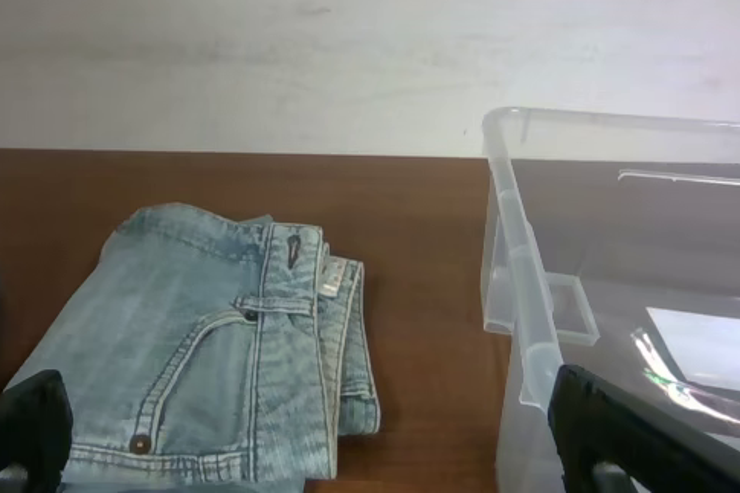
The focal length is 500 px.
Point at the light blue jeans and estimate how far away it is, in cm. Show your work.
Location: (206, 350)
Endpoints: (37, 347), (365, 347)
Apparent size = 365 - 37 = 328 px
True size ~ 19.7 cm
Depth = focal length * true size / apparent size = 500 * 19.7 / 328 = 30.0 cm
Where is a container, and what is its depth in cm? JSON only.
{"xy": [643, 251], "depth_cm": 38.4}
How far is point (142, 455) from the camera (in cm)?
22.6
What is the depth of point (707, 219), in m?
0.363
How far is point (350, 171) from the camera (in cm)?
59.3
